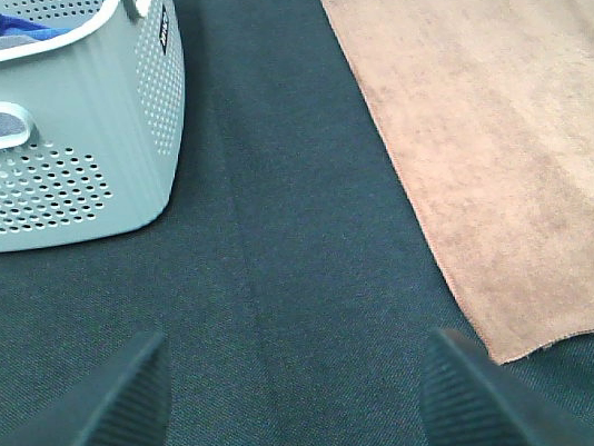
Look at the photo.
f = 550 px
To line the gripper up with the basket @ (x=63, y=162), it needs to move 16 centimetres to the left.
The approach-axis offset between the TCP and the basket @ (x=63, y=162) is 29 centimetres.
